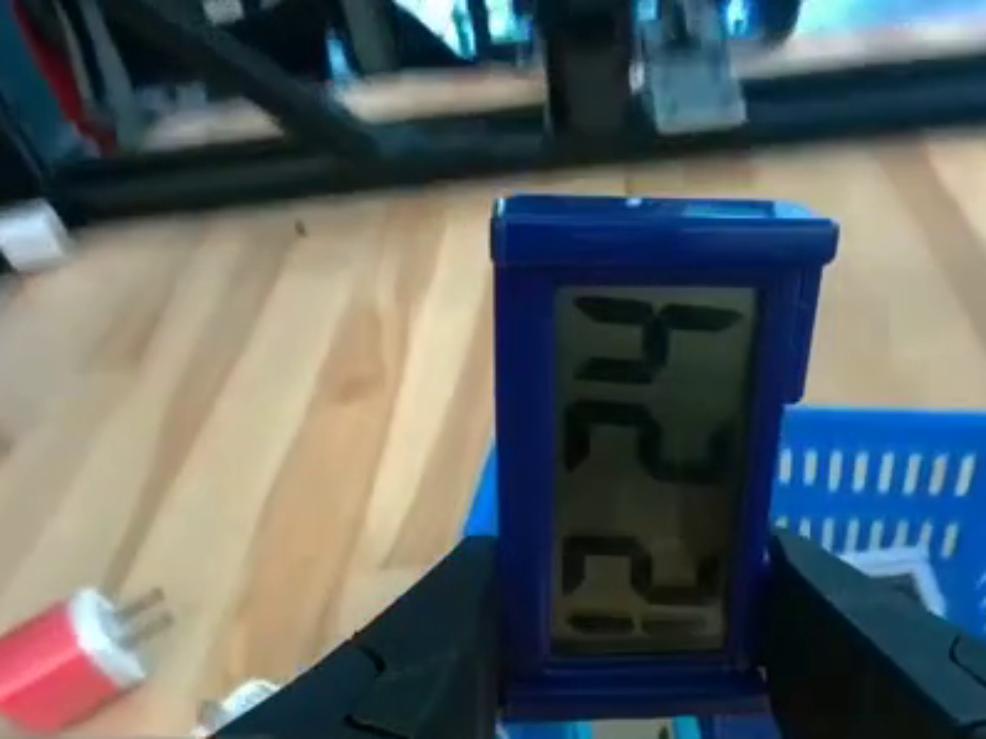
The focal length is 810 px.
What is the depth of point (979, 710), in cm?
6.2
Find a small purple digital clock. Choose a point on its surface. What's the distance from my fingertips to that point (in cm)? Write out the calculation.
Where the fingertips would meet: at (646, 577), depth ≈ 10.9 cm
Small purple digital clock: at (657, 288), depth ≈ 8.2 cm
Forward = object depth − fingertip depth = 8.2 − 10.9 = -2.7 cm
Right of the fingertips ≈ -0.1 cm
Down from the fingertips ≈ -3.4 cm
Total distance = √(forward² + right² + down²) = √((-2.7)² + (-0.1)² + (-3.4)²) = 4.3 cm
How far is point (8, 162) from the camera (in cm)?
48.1
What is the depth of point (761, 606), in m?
0.096
